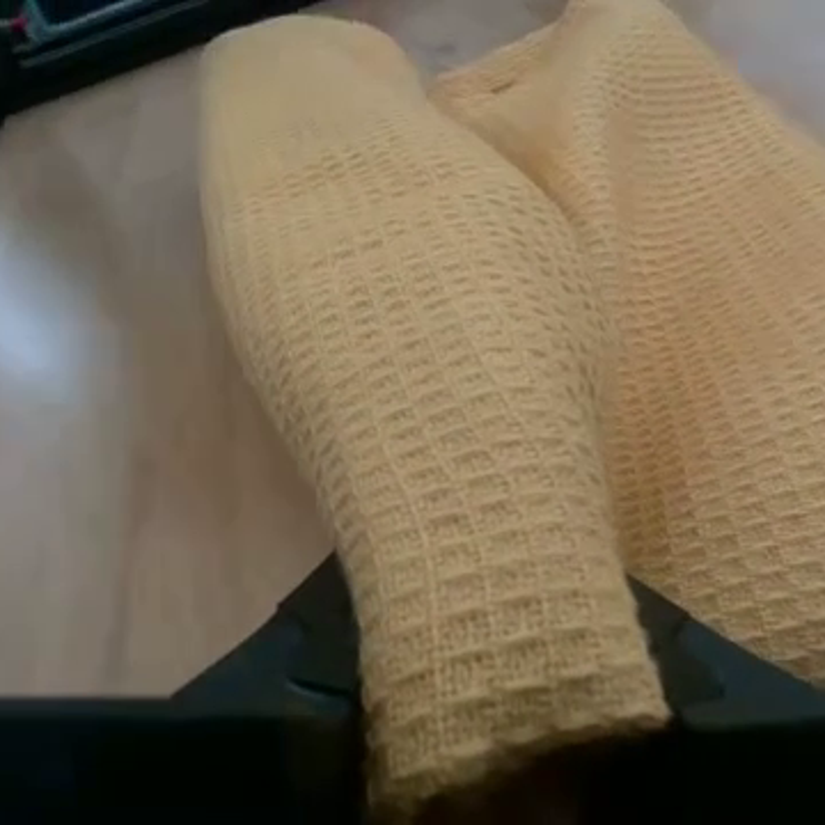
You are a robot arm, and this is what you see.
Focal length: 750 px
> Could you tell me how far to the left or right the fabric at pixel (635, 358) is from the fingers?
1.3 inches to the right.
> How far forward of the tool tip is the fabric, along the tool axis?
1.3 inches.
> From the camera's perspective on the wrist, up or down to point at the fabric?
Up.
